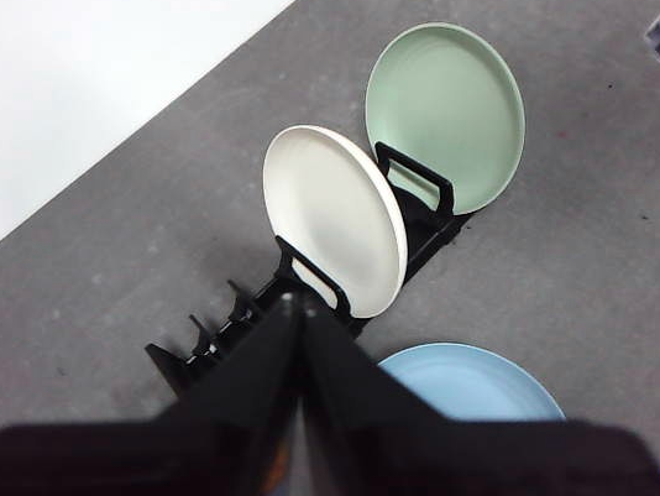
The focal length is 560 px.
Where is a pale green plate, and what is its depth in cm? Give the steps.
Position in the image: (444, 103)
Endpoints: (413, 157), (497, 53)
Apparent size = sqrt((497 - 413)^2 + (157 - 53)^2) = 134 px
Physical size ≈ 14.4 cm
Distance from the camera = focal length * physical size / apparent size = 560 * 14.4 / 134 = 60.2 cm
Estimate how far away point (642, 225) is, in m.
0.560
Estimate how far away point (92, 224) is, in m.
0.800
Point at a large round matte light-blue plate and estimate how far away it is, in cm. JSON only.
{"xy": [469, 384], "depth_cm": 51.6}
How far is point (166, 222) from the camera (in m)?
0.759
